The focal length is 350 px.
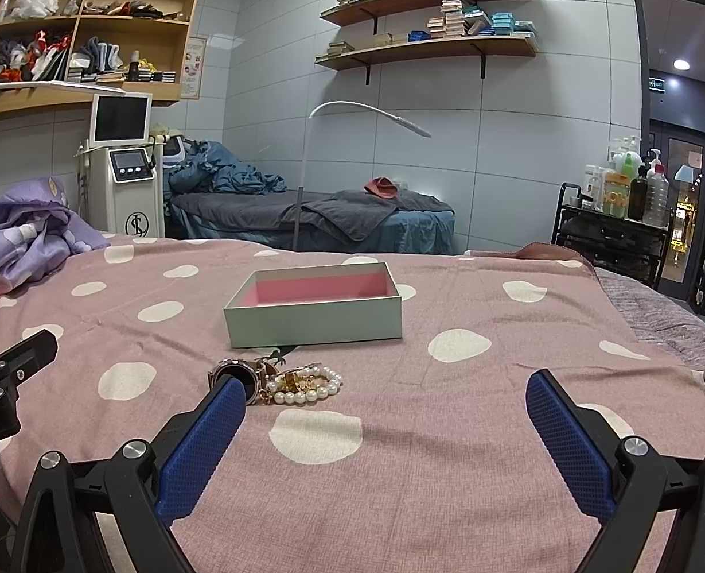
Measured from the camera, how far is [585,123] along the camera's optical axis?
1084 millimetres

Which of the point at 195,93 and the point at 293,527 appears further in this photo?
the point at 195,93

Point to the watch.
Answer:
(238, 371)

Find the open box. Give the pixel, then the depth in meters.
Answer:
[314,309], 0.375 meters

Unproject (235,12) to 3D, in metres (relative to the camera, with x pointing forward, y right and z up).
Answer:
(2.427, -1.179, 2.521)

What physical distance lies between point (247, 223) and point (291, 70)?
140.6 cm

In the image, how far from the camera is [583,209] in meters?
0.814

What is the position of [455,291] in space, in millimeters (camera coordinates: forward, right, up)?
(504, 152, -8)

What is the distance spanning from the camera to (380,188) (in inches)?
47.51

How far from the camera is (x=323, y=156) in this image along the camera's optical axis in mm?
2079

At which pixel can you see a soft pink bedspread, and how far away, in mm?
[445, 519], 158 mm

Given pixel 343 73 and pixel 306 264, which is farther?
pixel 343 73

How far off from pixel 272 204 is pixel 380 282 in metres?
1.146

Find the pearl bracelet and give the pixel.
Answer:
(303,385)

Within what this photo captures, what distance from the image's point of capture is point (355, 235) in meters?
1.122

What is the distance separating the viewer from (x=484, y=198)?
1484 millimetres

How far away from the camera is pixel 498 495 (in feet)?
0.545

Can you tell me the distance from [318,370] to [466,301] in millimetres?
241

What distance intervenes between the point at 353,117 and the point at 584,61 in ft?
4.216

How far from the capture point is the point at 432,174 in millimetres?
1628
